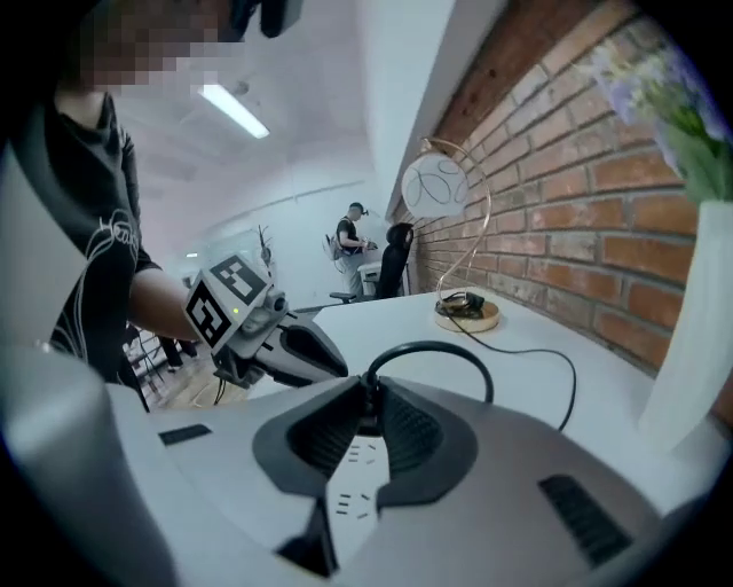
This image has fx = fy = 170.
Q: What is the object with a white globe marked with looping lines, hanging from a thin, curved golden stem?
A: It is a table lamp.
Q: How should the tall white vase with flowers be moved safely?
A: Hold it upright and move slowly.
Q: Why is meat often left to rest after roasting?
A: Resting helps the meat keep its juices when it is cut.
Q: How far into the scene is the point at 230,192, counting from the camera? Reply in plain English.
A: It's 2.60 meters away.
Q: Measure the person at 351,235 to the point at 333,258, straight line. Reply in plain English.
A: About 0.48 meters apart.
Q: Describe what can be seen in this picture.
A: A gripper holds a white power strip with a black cord over a white table beside a brick wall, with a lamp and a vase of flowers on the table, a person in black holding another gripper, and someone else standing in the background.
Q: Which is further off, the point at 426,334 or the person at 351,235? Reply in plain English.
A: Looks like the person at 351,235.
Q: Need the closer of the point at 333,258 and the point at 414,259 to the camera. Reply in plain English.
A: Going with the point at 414,259.
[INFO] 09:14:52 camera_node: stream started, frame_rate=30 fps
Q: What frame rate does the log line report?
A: The log line reports a frame rate of 30 fps.
